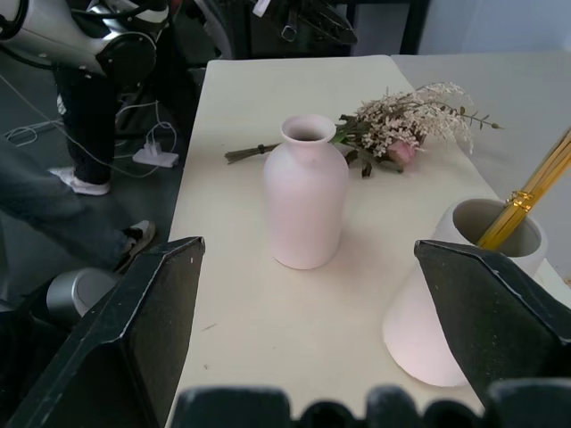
Q1. How far from the camera would you say pixel column 321, row 273 is?
A1. ~351 mm.

Q2. Which of these is closer to the viewer: pixel column 100, row 232 or pixel column 117, row 317?
A2. Pixel column 117, row 317.

Q3. Given 700 mm, is pixel column 401, row 176 nearer the camera than that?
A3. Yes.

Q4. Pixel column 508, row 323 is how far from the camera?
A4. ~67 mm.

Q5. Which one is less deep in the scene, pixel column 506, row 317 or pixel column 51, row 18?
A5. Pixel column 506, row 317.

